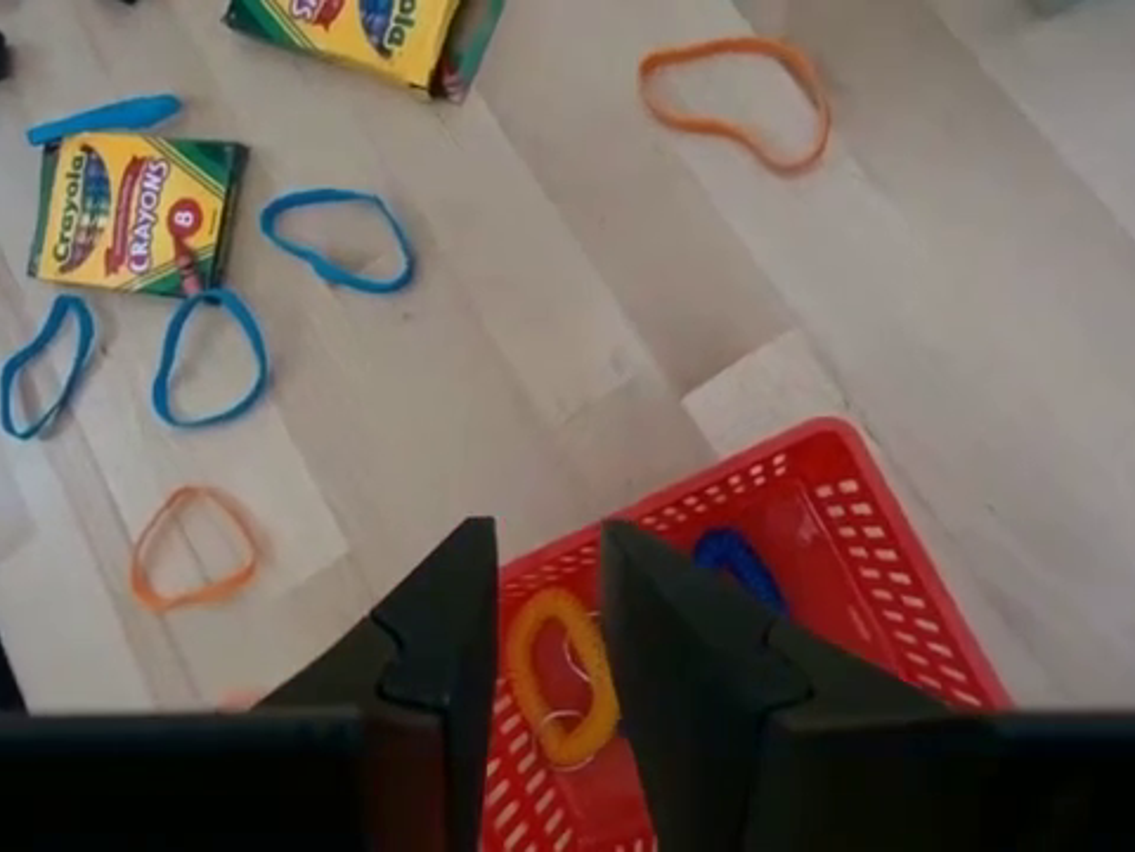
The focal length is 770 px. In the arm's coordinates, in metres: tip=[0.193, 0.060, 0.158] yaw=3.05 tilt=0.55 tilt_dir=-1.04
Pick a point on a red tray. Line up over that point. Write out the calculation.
Red tray: at (779, 564)
Where the gripper would land: (676, 511)
Error right in the picture ≈ 0.034 m
Error up in the picture ≈ -0.017 m
Picture right, in the arm's axes = (cos(yaw), sin(yaw)) = (cos(3.05), sin(3.05)) = (-0.996, 0.091)
Picture up, in the arm's axes = (-sin(yaw), cos(yaw)) = (-0.091, -0.996)
Move = error right × picture right + error up × picture up = 0.034 × (-0.996, 0.091) + (-0.017) × (-0.091, -0.996) = (-0.032, 0.020) m
Goal = tip + move = (0.193, 0.060) + (-0.032, 0.020) = (0.161, 0.080) m
Length of the move = √((-0.032)² + 0.020²) = 0.038 m
Lined up before moving (within 0.02 m)? 0.038 ≥ 0.02, so no
